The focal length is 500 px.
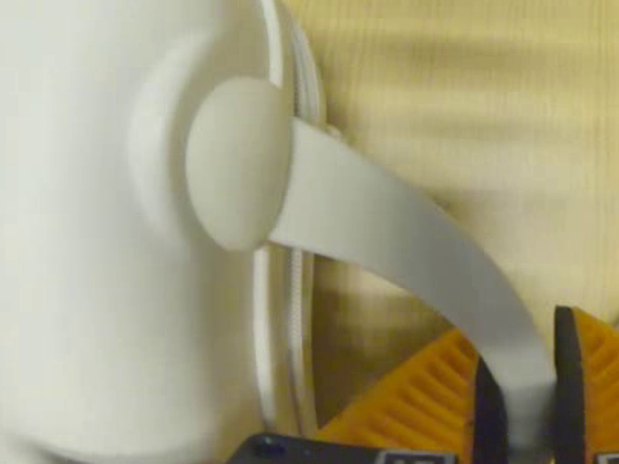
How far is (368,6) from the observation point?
0.201 meters

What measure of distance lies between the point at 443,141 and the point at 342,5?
8.7 centimetres

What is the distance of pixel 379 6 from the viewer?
0.655 feet

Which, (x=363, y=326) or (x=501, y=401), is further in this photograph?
(x=363, y=326)

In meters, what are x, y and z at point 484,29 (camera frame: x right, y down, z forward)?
(0.075, -0.103, 0.189)

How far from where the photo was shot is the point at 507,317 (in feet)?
0.326

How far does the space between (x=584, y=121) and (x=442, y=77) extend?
0.069 metres

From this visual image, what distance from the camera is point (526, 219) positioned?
0.644ft

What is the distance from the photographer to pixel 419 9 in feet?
0.642

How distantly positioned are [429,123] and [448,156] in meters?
0.019

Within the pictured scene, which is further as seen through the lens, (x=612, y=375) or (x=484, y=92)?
(x=484, y=92)

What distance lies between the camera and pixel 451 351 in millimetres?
125

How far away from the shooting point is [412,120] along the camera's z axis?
0.667 ft

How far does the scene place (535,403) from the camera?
0.103m

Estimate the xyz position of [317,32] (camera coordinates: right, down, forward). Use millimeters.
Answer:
(-1, -101, 208)

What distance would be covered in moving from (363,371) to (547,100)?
16.5cm

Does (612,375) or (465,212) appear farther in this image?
(465,212)
